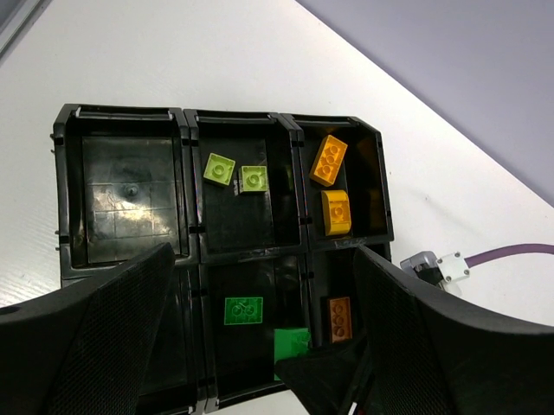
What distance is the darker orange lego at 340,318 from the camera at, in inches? Approximately 18.5 in
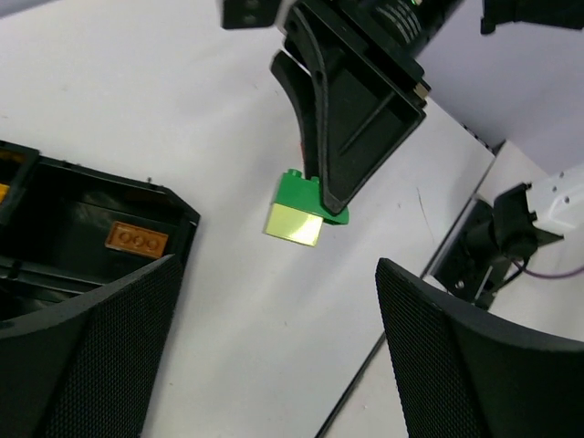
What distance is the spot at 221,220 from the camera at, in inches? Approximately 18.9 in
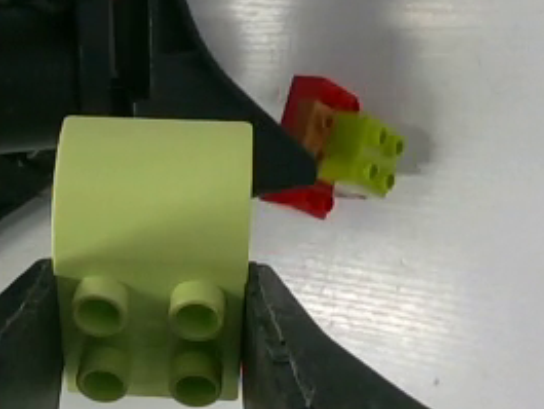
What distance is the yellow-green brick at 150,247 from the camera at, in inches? Approximately 5.0 in
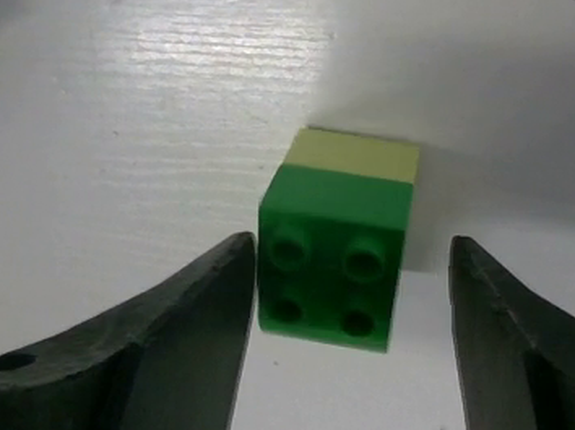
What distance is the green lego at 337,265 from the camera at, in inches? Approximately 5.5 in
